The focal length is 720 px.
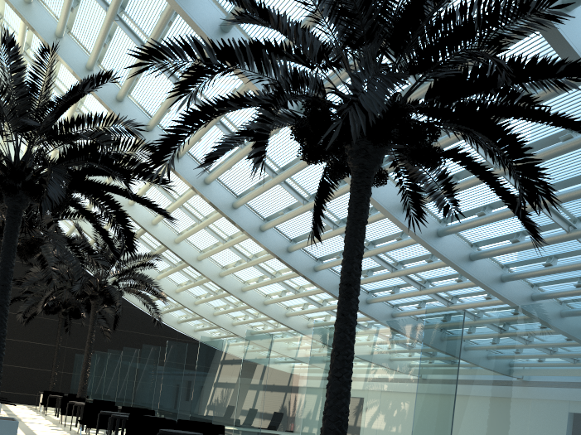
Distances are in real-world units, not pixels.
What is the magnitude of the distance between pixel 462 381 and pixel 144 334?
31.2 metres

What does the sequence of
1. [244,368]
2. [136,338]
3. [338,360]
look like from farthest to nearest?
[136,338]
[244,368]
[338,360]

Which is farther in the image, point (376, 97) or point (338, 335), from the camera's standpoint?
point (338, 335)

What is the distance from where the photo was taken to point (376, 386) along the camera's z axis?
921cm

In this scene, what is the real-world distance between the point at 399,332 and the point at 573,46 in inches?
159

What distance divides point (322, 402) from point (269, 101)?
4.89 meters

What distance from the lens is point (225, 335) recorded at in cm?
3565

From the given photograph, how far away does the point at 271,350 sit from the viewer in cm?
1286

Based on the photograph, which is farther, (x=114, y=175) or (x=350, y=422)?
(x=114, y=175)

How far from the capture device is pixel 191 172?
1983 cm

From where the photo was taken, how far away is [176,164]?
64.7 feet

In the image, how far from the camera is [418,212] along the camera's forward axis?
1034 cm

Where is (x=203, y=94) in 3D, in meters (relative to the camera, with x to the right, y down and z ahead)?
(-1.90, -2.63, 17.16)

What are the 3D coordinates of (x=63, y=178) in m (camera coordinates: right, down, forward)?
(-3.33, -0.52, 11.28)

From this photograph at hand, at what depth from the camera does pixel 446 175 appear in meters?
9.92

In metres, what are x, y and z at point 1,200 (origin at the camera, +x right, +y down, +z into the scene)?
(-4.89, -0.24, 12.98)

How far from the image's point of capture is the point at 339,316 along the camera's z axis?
7.87m

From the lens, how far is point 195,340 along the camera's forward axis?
125ft

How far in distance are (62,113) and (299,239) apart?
902cm

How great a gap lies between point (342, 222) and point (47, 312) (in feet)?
63.2

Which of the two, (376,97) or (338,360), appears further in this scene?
(338,360)

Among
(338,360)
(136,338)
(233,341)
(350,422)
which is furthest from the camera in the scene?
(136,338)

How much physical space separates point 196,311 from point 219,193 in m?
12.7
